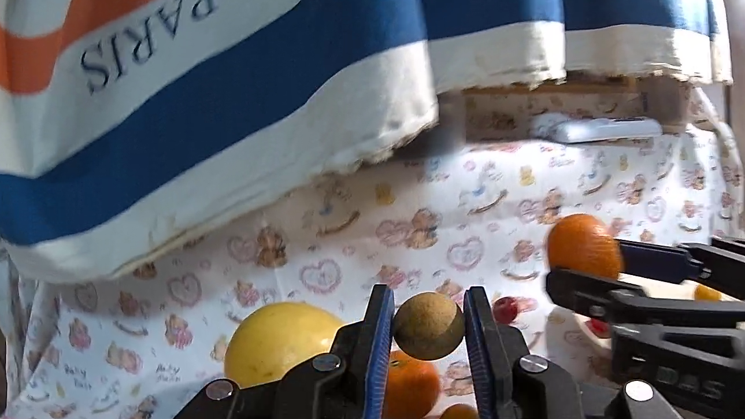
Measure the width of the small round brown fruit at (427, 327) from the image.

Approximately 2 centimetres

Out of the striped towel at (206, 14) and the small round brown fruit at (427, 327), which is closer in?

The small round brown fruit

